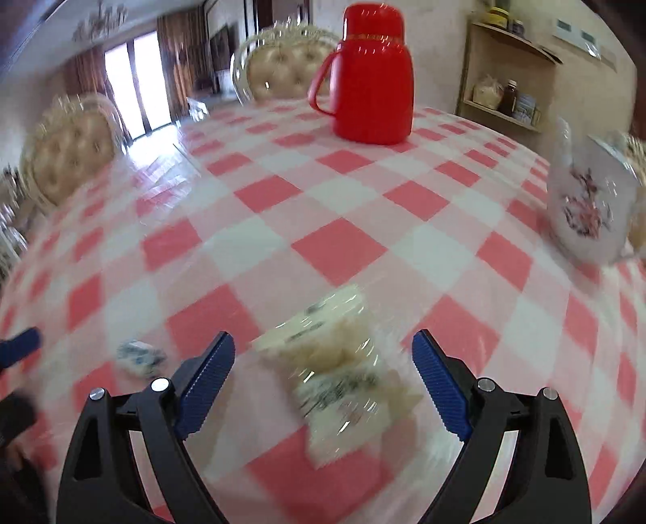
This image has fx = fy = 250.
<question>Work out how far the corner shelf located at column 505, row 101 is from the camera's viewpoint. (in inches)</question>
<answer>That's 24.2 inches.</answer>
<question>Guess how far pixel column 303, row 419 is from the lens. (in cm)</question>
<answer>Looks like 11.3 centimeters.</answer>
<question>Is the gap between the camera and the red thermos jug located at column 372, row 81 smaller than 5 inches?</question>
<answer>no</answer>
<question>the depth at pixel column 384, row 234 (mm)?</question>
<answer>About 205 millimeters from the camera.</answer>
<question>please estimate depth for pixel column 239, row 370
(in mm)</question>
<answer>Depth: 130 millimeters.</answer>
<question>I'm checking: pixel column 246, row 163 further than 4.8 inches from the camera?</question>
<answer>yes</answer>
